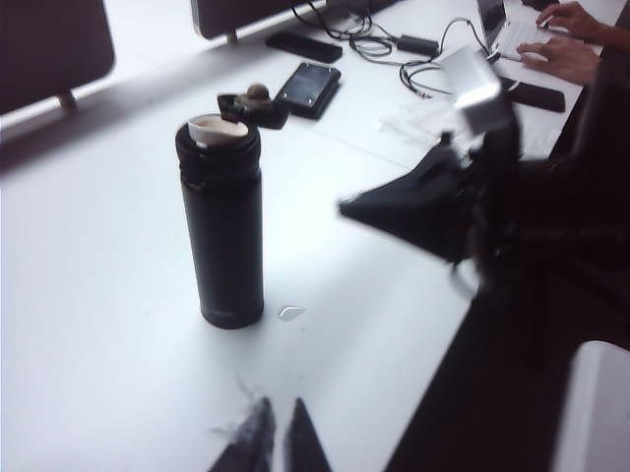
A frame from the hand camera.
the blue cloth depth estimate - not in this picture
